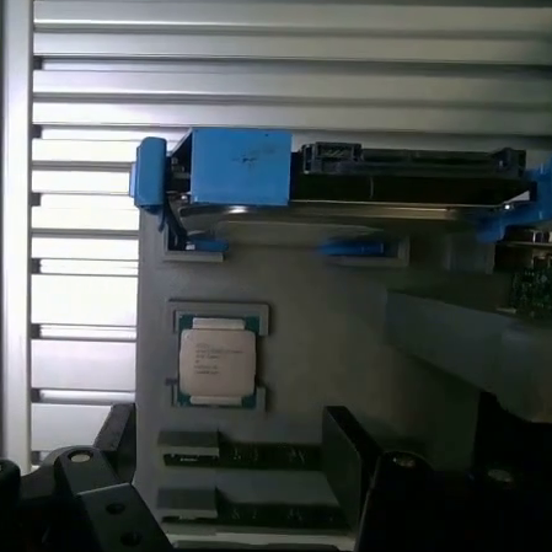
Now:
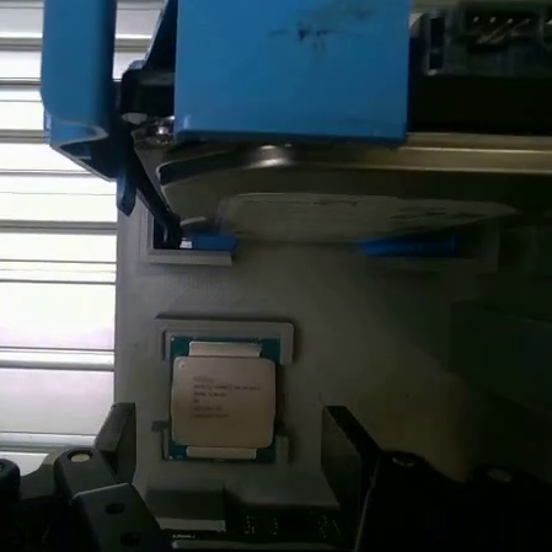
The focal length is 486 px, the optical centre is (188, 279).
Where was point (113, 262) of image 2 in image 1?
[136, 260]
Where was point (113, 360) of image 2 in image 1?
[136, 334]
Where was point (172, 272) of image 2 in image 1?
[180, 267]
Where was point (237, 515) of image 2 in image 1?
[228, 446]
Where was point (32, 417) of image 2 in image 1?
[74, 377]
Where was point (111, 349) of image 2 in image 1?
[134, 325]
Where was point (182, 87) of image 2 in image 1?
[193, 183]
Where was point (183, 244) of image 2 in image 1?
[188, 246]
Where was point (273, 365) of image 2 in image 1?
[254, 336]
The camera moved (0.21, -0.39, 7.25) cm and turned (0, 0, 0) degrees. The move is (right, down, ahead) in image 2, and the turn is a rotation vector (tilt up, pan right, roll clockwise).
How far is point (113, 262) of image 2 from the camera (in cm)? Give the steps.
Match in image 1: (136, 260)
Lens distortion: small
With the camera's turn undone = (136, 260) rotated by (0, 0, 0) degrees = (136, 260)
Disparity in x = 136 − 113 = 23 px
Pixels from centre = 136 − 188 = -52 px
Depth = (focal length × move right − pixels from centre × move ahead) / disparity = (486 × 0.21 − (-52) × 7.25) / 23 = (102.06 − (-377)) / 23 = 479.06 / 23 = 20.8 cm
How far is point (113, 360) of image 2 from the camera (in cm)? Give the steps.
Match in image 1: (136, 334)
Lens distortion: small
With the camera's turn undone = (136, 334) rotated by (0, 0, 0) degrees = (136, 334)
Disparity in y = 334 − 360 = -26 px
Pixels from centre = 334 − 279 = 55 px
Depth = (focal length × move down − pixels from centre × move ahead) / disparity = (486 × (-0.39) − 55 × 7.25) / (-26) = (-189.54 − 398.75) / (-26) = -588.29 / (-26) = 22.6 cm
